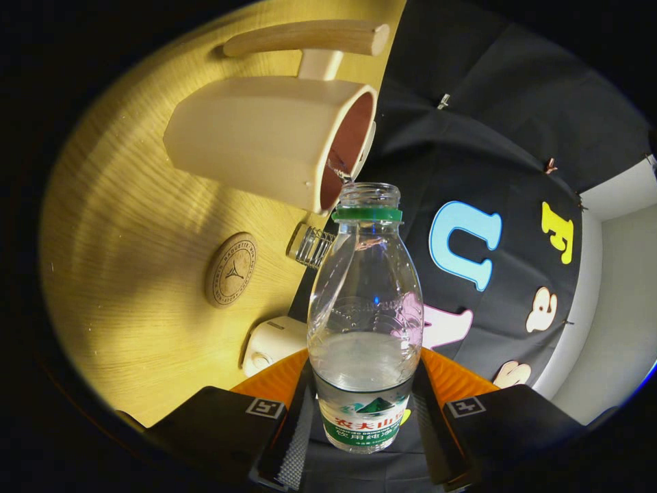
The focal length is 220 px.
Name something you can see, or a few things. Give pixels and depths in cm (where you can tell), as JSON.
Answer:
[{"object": "round coaster", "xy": [230, 268]}, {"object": "cream cup", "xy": [279, 140], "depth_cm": 5.7}, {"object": "wooden table", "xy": [122, 226]}, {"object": "clear bottle", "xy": [363, 307]}]

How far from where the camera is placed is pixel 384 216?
0.095 meters

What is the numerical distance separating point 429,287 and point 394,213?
2.109 feet

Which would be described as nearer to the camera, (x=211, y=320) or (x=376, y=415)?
(x=376, y=415)

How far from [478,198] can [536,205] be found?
393mm

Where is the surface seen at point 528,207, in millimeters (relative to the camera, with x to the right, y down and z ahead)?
(886, -224, 699)

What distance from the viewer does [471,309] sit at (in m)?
0.628

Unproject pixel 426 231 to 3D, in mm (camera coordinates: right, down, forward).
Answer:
(321, -61, 687)

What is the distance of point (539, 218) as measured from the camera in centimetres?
68.8

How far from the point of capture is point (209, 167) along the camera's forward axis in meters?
0.078

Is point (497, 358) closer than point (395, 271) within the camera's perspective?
No

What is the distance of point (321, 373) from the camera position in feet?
0.316

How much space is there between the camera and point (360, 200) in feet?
0.325

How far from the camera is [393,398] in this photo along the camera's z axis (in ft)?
0.281

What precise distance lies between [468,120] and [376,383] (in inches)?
45.55

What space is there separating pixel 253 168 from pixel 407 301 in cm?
8.7

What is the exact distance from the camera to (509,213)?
0.693 m

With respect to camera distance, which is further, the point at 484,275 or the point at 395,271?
the point at 484,275
